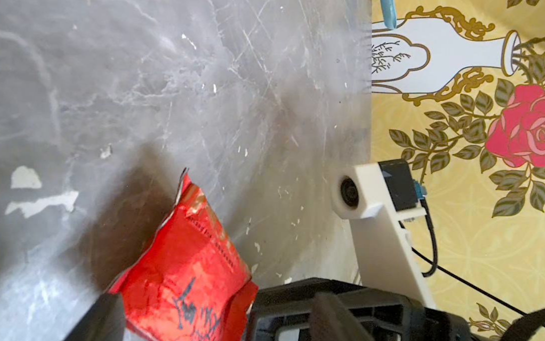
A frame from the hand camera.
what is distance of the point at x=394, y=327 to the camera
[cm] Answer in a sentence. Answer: The point at x=394, y=327 has a depth from the camera of 19.2 cm.
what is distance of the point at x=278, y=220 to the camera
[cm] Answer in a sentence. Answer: The point at x=278, y=220 has a depth from the camera of 28.2 cm.
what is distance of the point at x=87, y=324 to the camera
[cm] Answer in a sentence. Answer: The point at x=87, y=324 has a depth from the camera of 7.8 cm.
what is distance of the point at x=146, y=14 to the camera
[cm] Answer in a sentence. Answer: The point at x=146, y=14 has a depth from the camera of 13.1 cm.
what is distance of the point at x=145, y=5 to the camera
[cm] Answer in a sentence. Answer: The point at x=145, y=5 has a depth from the camera of 13.0 cm.
